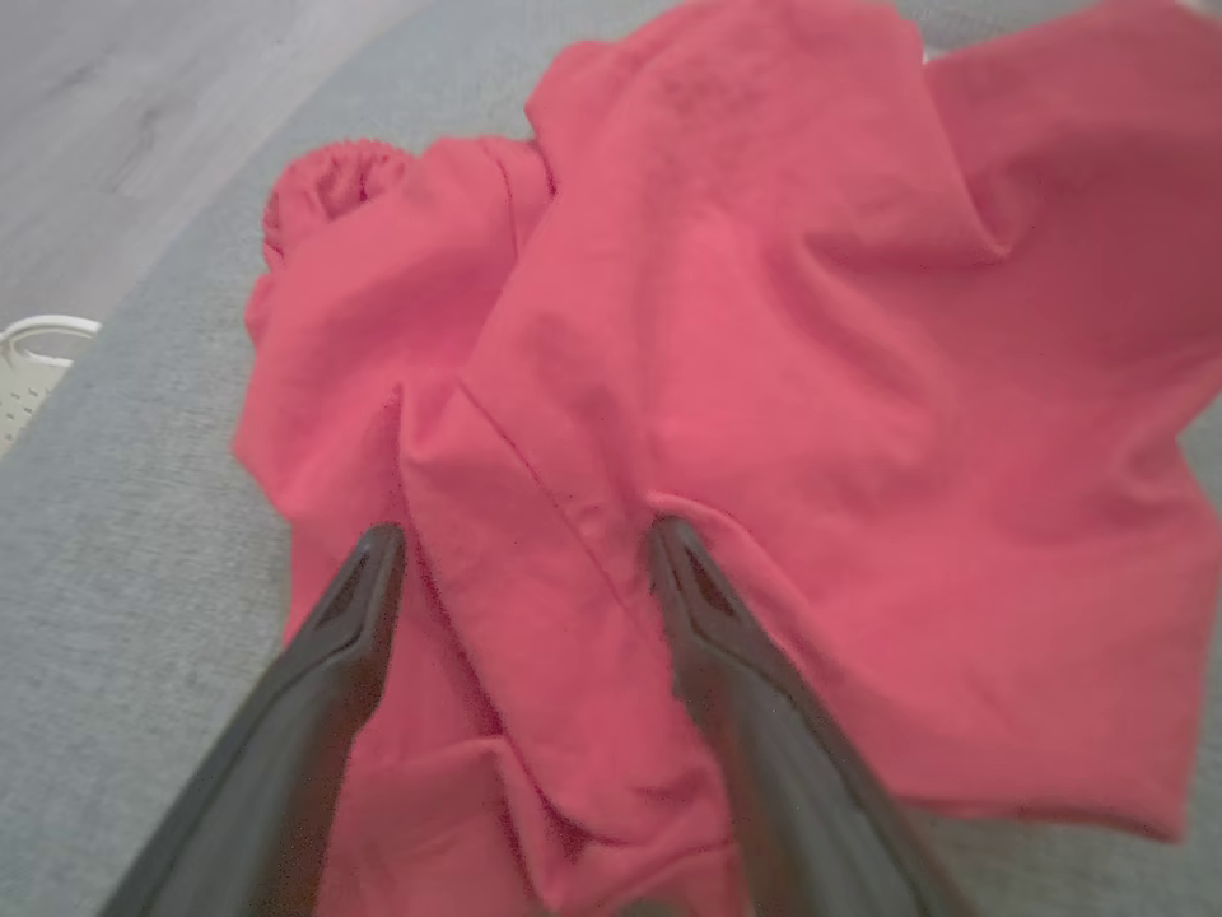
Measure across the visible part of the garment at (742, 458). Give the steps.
Actual size ≈ 16.5 cm
Opposite edges: (238, 458), (1184, 458)
Apparent size = 1184 − 238 = 946 px
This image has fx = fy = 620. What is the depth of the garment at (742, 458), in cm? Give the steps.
Distance from the camera = focal length × actual size / apparent size = 620 × 16.5 / 946 = 10.8 cm
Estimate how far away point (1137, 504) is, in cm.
9.8
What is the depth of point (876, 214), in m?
0.11
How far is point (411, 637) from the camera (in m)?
0.10
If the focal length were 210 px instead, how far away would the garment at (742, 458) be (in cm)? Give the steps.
Distance from the camera = focal length × actual size / apparent size = 210 × 16.5 / 946 = 3.7 cm
